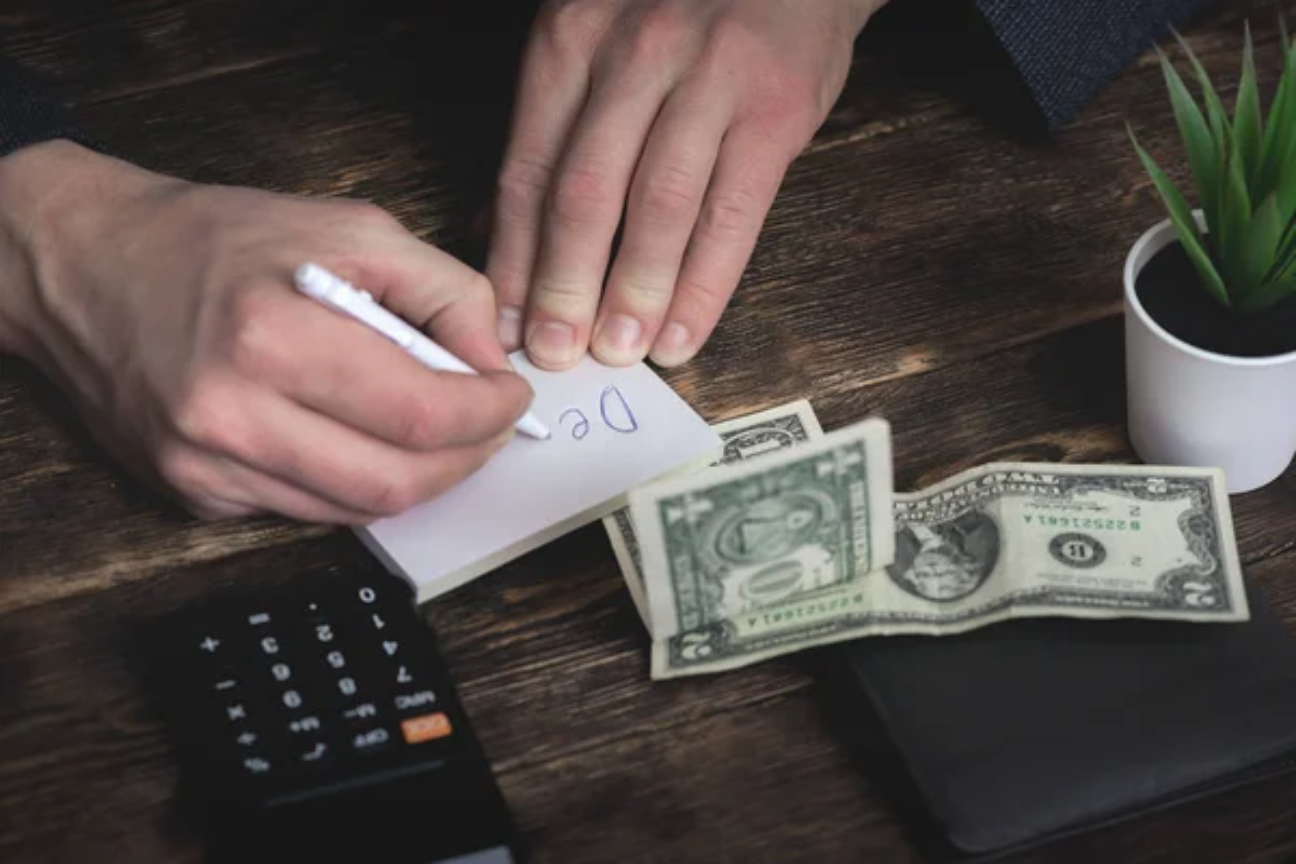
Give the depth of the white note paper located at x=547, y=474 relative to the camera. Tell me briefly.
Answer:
The white note paper located at x=547, y=474 is at a depth of 70.2 cm.
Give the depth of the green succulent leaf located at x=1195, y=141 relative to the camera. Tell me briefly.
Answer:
The green succulent leaf located at x=1195, y=141 is at a depth of 67.4 cm.
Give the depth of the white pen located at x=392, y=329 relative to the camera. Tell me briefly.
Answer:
The white pen located at x=392, y=329 is at a depth of 67.4 cm.
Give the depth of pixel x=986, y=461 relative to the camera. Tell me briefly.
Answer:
Pixel x=986, y=461 is at a depth of 71.6 cm.
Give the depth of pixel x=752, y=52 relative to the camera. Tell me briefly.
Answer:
Pixel x=752, y=52 is at a depth of 78.7 cm.
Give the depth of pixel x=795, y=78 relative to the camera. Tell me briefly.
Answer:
Pixel x=795, y=78 is at a depth of 79.0 cm.
